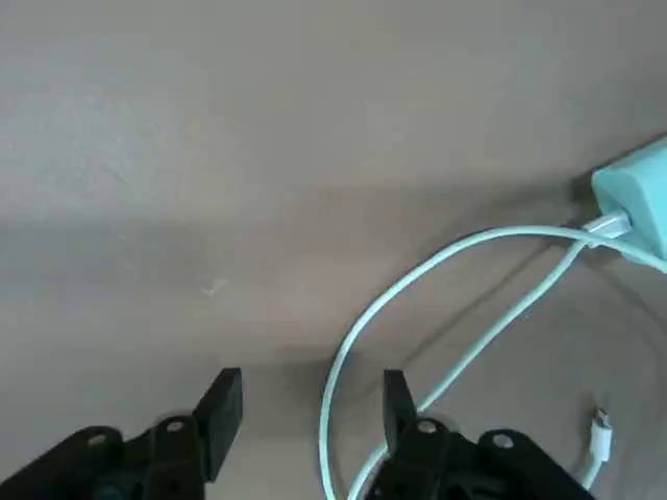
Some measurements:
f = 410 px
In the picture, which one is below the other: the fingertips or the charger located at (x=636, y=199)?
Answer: The fingertips.
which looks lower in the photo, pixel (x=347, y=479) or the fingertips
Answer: Pixel (x=347, y=479).
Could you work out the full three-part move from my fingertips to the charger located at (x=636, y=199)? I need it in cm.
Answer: 12.2 centimeters to the right; 7.2 centimeters up; 0.7 centimeters forward.
